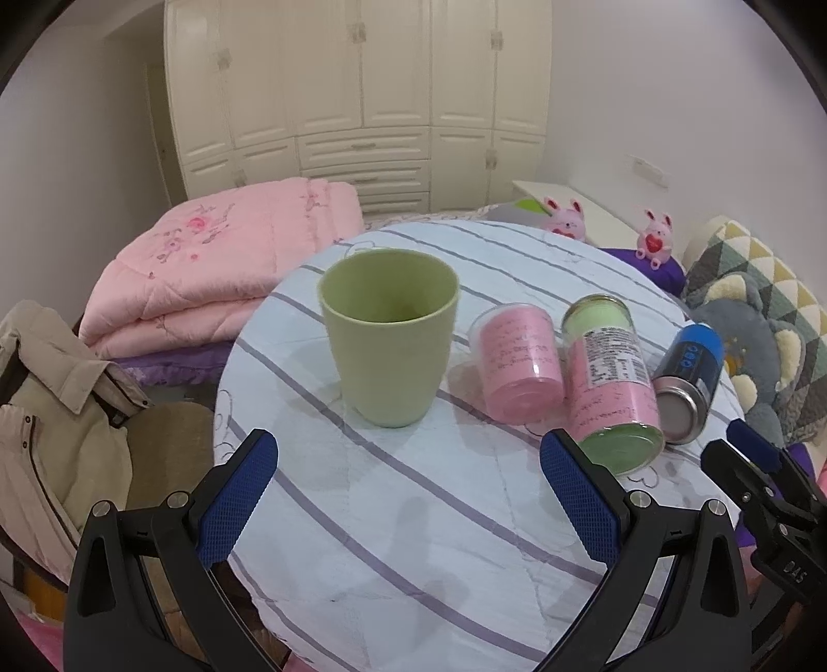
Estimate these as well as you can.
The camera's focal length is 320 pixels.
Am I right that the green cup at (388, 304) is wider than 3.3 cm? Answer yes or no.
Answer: yes
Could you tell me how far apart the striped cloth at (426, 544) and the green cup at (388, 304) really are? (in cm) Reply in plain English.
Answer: Going straight from the striped cloth at (426, 544) to the green cup at (388, 304) covers 16 cm.
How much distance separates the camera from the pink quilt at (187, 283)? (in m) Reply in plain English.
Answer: In this image, the depth of the pink quilt at (187, 283) is roughly 0.66 m.
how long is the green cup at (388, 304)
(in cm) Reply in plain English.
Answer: At its longest, the green cup at (388, 304) measures roughly 11 cm.
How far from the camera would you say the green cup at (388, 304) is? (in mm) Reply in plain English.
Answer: The green cup at (388, 304) is at a depth of 220 mm.
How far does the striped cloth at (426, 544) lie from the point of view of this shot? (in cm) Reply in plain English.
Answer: Relative to the camera, the striped cloth at (426, 544) sits at a depth of 16 cm.
